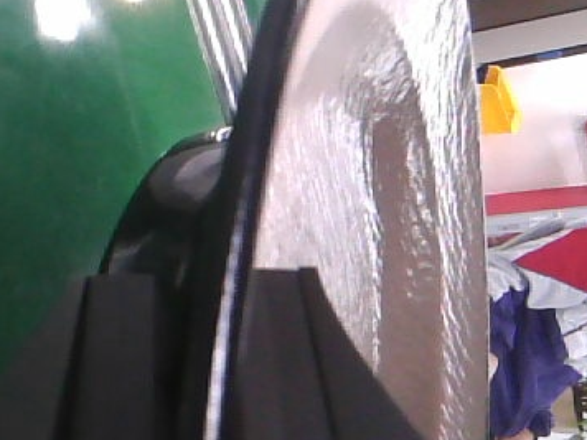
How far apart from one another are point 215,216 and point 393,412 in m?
0.031

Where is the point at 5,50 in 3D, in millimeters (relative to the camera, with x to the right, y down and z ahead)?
(-136, -80, 366)

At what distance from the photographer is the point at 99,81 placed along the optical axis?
445 millimetres

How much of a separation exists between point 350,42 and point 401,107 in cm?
4.5

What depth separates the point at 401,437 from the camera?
0.083 metres

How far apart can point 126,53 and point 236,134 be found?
0.392 m

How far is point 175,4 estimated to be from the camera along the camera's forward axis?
55.9 centimetres

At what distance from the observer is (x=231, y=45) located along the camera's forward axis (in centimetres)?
62.3

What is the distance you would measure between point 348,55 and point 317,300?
0.098 metres

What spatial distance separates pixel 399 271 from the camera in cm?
24.7

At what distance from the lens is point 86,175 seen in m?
0.418

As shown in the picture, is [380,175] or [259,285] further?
[380,175]

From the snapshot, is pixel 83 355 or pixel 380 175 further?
pixel 380 175

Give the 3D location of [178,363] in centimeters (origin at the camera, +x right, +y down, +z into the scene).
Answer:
(-1.3, 1.6, 9.0)

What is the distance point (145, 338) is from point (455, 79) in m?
0.172

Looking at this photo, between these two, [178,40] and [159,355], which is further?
[178,40]

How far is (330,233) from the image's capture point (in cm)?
20.1

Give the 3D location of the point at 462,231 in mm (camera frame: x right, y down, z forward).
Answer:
(52, 3, 265)

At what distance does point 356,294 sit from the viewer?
8.83 inches

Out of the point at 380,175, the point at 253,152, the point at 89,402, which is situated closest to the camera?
the point at 89,402

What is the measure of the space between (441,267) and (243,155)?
162 millimetres

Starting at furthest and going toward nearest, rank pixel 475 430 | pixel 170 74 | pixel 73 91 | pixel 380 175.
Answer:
pixel 170 74, pixel 73 91, pixel 475 430, pixel 380 175

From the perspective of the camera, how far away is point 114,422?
0.084m
